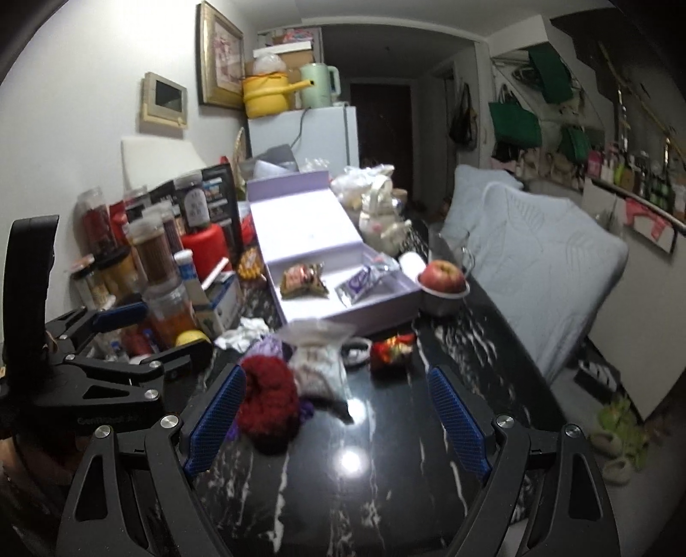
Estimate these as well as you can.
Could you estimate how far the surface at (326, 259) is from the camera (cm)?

57.5 cm.

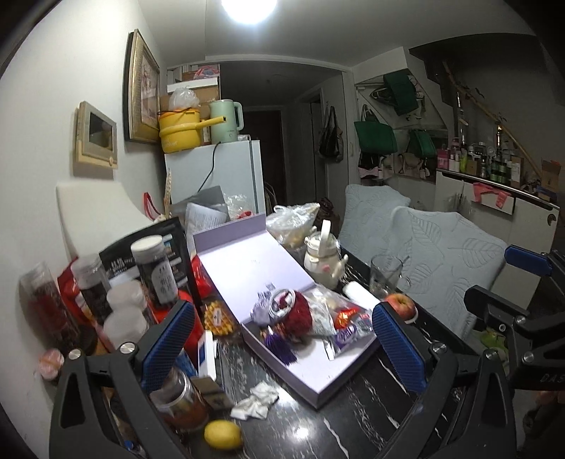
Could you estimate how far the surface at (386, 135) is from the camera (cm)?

178.0 cm.

